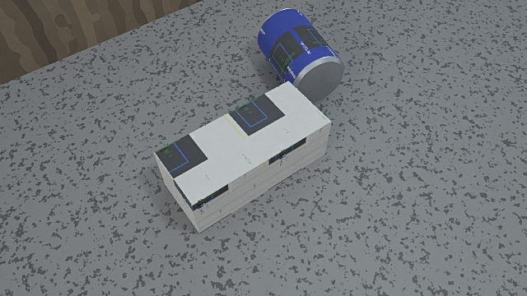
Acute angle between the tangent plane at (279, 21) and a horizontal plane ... 22°
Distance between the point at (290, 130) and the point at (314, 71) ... 0.096 meters
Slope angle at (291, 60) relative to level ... 47°
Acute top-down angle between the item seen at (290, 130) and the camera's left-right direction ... 36°
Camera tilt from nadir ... 36°
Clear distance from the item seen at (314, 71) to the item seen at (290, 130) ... 0.011 meters
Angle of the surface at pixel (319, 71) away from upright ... 0°
